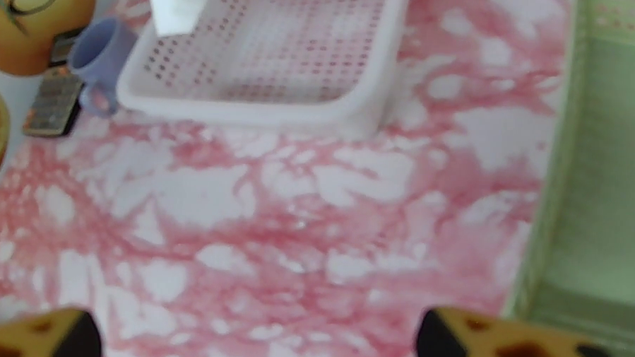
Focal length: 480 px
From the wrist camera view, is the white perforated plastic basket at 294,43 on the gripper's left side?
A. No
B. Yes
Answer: A.
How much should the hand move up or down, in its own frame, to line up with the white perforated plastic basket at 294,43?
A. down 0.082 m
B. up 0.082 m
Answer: A.
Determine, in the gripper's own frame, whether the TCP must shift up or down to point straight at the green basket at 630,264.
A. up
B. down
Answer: B.
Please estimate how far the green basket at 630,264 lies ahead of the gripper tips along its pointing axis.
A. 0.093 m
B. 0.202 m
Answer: A.
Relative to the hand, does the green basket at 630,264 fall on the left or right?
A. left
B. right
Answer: B.
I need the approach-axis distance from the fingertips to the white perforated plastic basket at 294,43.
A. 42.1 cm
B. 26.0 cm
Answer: A.
